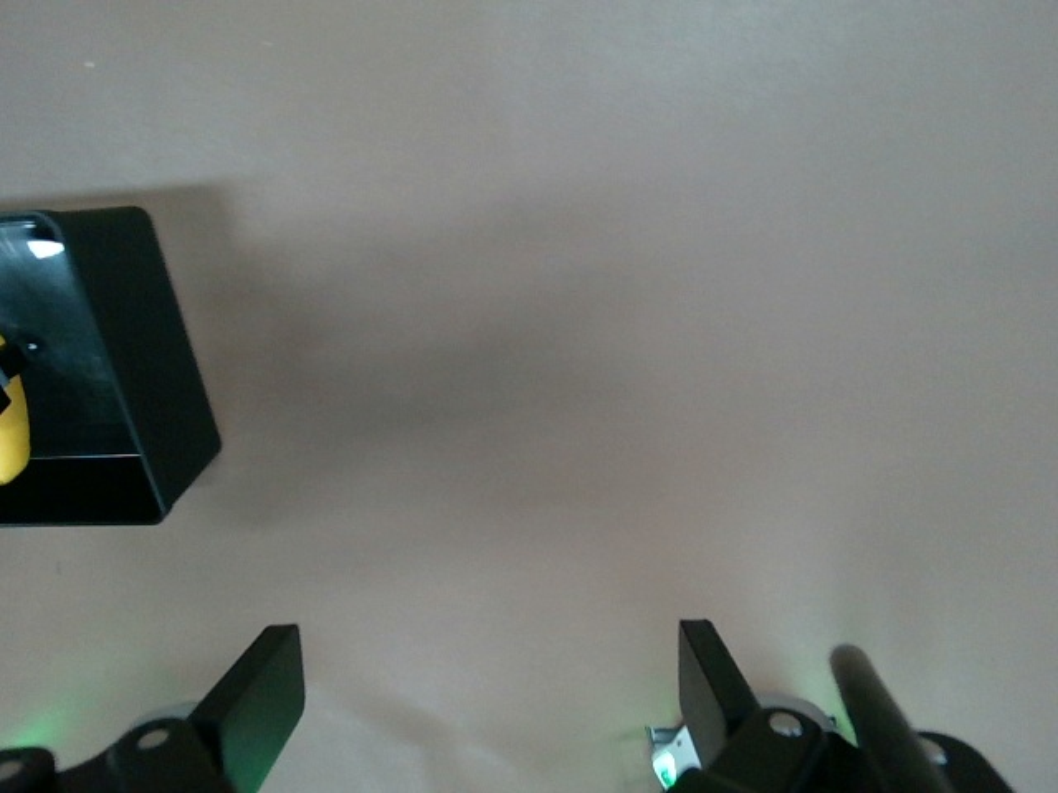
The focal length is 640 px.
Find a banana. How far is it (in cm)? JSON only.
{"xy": [17, 417], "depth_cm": 52.8}
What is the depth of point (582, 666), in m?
0.640
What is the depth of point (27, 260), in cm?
51.4
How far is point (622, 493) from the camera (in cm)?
55.2
